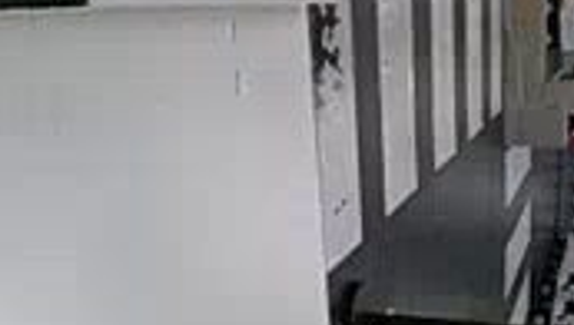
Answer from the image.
<question>Find the distance between the surface at column 28, row 316 and the surface at column 127, row 67. Use m. Number only.</question>
<answer>0.15</answer>
<question>From where this photo was taken, how far away is the surface at column 535, row 58, in m? Number only.</question>
<answer>7.02</answer>
<question>Which of the surface at column 28, row 316 and the surface at column 429, row 273 is at the greater distance from the camera?</question>
<answer>surface at column 429, row 273</answer>
